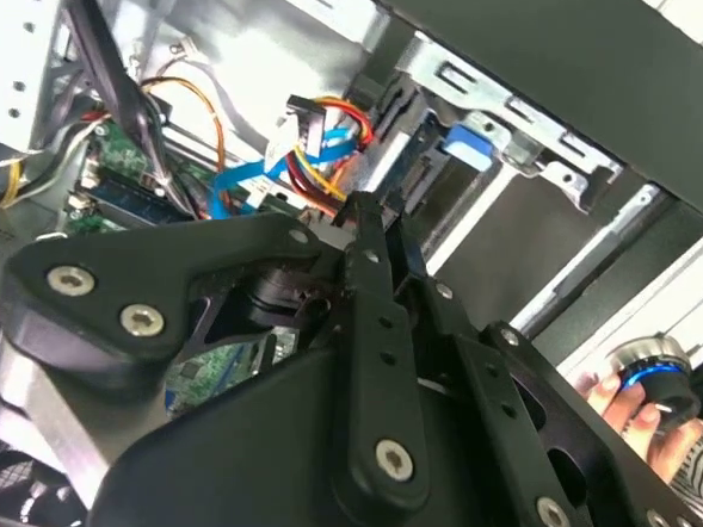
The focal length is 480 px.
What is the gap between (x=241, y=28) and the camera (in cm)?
28.7

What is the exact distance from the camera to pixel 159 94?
1.000 feet

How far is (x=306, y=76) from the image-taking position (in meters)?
0.302

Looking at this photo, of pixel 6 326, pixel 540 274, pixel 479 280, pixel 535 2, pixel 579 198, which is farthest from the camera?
pixel 479 280

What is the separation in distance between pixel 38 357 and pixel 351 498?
0.154 ft

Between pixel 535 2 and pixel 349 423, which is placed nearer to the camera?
pixel 349 423

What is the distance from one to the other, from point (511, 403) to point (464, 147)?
9.8 centimetres

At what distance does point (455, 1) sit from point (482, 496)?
0.120 metres

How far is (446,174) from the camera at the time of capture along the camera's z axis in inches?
6.94

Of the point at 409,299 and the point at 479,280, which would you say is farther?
the point at 479,280

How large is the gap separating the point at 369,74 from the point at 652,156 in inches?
3.66

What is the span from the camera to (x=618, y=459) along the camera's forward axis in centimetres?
9.1

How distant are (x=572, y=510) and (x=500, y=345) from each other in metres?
0.049

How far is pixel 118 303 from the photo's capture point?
69 millimetres

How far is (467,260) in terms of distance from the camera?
0.986 feet

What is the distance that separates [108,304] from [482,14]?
0.119 meters

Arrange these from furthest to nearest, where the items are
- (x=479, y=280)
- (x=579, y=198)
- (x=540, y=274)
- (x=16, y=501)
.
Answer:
(x=16, y=501)
(x=479, y=280)
(x=540, y=274)
(x=579, y=198)

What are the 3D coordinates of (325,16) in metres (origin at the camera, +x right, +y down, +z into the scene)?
(-0.007, -0.070, 0.132)

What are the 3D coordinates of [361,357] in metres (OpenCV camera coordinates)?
(0.002, 0.015, 0.078)

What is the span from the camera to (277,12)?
28.3 cm

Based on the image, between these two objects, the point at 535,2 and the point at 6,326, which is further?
the point at 535,2

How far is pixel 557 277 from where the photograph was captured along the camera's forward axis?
0.599 ft

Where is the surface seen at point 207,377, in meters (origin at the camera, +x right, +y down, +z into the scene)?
(-0.131, 0.103, 0.429)
